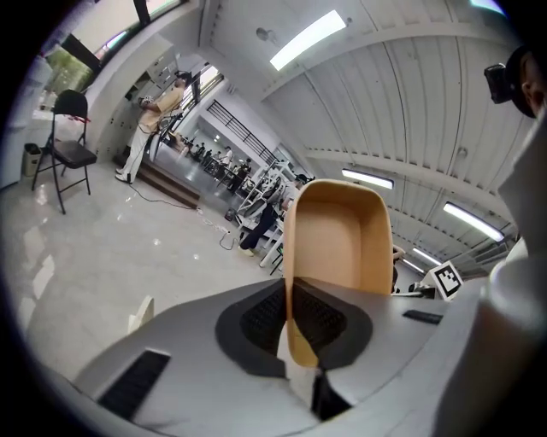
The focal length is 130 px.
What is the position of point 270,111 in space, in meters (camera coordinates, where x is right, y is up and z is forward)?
(-0.279, 2.460, 2.543)

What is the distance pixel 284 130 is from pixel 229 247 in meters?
2.995

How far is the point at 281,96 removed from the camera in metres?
2.052

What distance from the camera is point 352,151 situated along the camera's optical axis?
2.386 m

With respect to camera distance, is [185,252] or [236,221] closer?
[185,252]

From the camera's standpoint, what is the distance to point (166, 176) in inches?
71.85

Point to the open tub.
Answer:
[338, 247]

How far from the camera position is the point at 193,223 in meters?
1.680

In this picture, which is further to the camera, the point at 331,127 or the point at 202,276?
the point at 331,127

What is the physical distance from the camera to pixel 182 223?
58.24 inches

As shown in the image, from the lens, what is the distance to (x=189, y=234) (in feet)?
4.589

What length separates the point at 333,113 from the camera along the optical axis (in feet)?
5.950

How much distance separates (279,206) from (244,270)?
103.6cm

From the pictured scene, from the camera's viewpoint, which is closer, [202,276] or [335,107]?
[202,276]

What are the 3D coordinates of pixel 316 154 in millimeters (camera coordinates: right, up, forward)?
(911, 1633, 3171)

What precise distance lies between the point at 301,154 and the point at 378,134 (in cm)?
213.1

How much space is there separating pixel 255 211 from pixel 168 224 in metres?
1.212

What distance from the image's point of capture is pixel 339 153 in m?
2.675
